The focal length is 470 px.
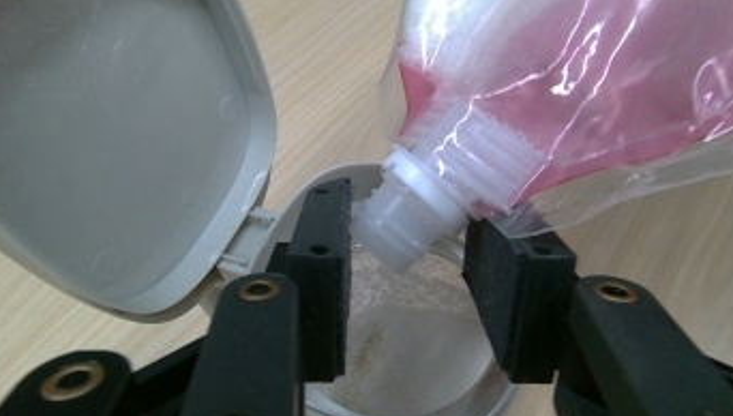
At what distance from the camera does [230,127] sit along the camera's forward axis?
0.443 feet

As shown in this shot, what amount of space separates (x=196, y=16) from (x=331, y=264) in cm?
7.8

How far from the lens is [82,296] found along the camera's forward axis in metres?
0.095

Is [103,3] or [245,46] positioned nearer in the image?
[103,3]

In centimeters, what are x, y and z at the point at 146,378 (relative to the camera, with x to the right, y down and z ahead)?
(-3.1, 2.4, 6.6)

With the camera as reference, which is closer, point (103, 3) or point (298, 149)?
point (103, 3)

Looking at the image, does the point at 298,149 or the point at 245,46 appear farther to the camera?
the point at 298,149

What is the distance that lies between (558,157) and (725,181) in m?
0.235

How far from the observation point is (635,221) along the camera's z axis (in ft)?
0.781

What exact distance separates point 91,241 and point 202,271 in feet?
0.092

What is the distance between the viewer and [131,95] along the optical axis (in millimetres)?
105

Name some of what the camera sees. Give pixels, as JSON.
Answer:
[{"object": "pouch spout", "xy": [408, 215]}]

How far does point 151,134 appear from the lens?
11.2 cm

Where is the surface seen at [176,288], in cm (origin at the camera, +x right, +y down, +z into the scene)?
(-4.6, 2.0, 11.4)

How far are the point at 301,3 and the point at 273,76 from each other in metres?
0.103

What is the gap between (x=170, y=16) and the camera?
0.362 feet

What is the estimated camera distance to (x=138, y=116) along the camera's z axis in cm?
10.8

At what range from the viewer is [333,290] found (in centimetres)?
7.9
